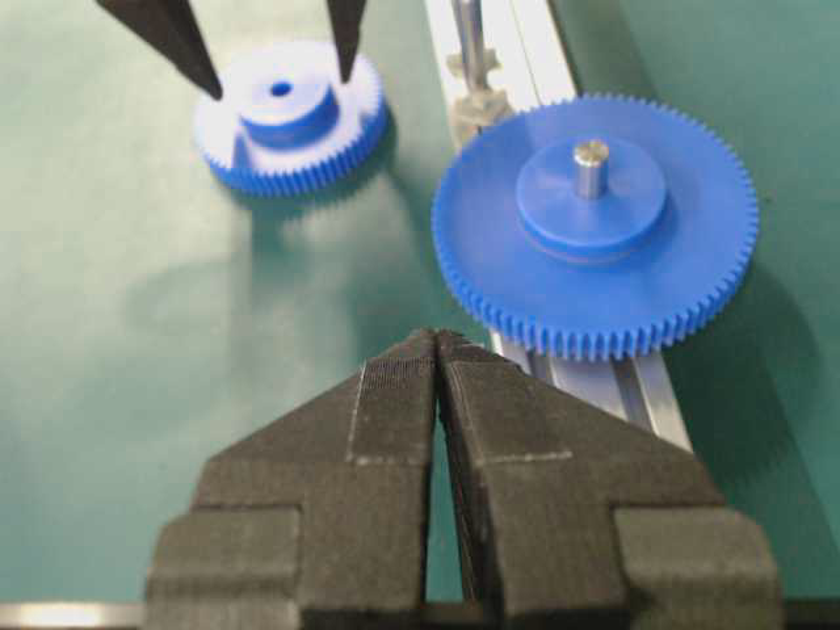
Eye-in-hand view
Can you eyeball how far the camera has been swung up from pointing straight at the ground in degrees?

Around 35 degrees

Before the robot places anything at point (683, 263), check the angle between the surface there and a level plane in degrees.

Around 1 degree

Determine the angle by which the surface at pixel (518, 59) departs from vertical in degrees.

Around 80 degrees

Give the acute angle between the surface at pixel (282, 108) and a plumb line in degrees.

Around 82 degrees

